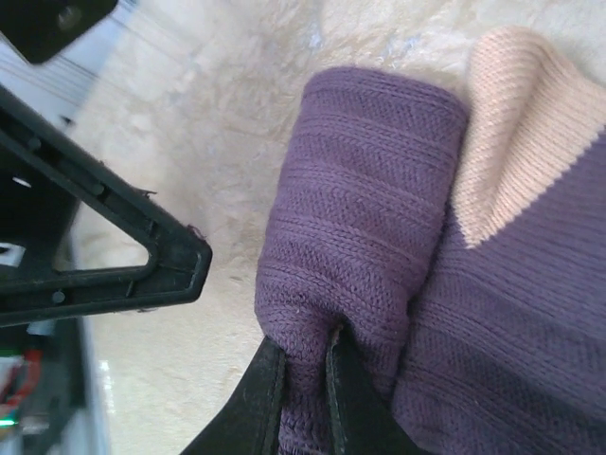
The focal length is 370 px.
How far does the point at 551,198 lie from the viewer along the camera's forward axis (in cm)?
8.2

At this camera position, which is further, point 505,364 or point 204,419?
point 204,419

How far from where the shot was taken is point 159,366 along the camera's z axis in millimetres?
173

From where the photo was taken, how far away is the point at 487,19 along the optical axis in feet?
0.368

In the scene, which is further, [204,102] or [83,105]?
[83,105]

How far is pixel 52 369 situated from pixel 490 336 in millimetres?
255

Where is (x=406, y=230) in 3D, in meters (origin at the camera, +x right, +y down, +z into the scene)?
(0.024, 0.001, 0.085)

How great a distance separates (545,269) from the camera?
0.078 metres

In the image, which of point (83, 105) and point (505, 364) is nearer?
point (505, 364)

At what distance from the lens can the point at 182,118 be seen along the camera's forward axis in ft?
0.778

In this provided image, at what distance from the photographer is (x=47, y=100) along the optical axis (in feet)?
1.520

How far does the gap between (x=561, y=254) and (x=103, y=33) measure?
1.754ft

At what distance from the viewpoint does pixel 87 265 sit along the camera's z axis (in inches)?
10.72

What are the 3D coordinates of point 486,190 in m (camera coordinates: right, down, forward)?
(0.044, -0.008, 0.088)

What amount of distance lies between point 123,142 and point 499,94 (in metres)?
0.287

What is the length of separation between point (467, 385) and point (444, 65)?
94 mm

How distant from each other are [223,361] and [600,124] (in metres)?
0.138

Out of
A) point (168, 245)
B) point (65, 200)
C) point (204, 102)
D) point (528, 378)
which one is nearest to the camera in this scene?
point (528, 378)

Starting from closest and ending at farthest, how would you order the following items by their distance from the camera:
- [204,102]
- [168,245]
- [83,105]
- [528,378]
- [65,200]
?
[528,378]
[168,245]
[65,200]
[204,102]
[83,105]

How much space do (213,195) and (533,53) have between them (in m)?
0.141

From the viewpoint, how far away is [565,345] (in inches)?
2.81

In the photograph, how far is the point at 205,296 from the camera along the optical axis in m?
0.165

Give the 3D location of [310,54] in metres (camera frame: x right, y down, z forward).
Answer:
(0.004, -0.077, 0.167)
